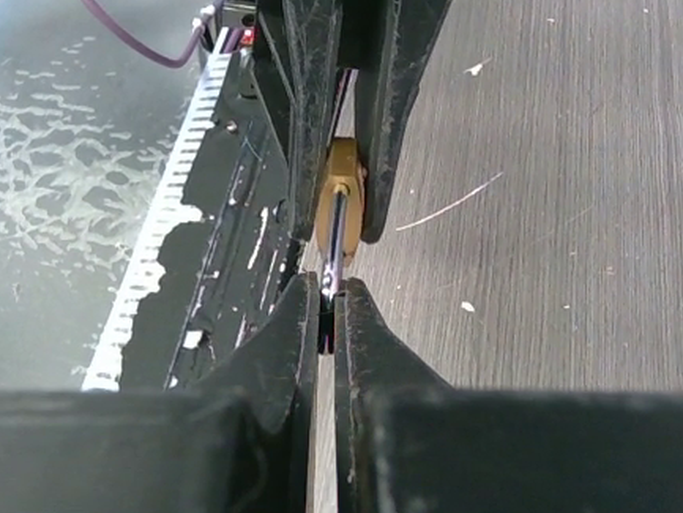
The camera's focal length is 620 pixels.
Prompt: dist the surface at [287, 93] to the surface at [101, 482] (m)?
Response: 0.190

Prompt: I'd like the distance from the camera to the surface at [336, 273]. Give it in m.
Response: 0.141

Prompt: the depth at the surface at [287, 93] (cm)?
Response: 21.0

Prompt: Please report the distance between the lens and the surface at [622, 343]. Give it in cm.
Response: 34.3

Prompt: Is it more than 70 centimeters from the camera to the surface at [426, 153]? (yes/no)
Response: No.

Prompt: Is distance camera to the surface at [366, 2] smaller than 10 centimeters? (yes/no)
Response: No.

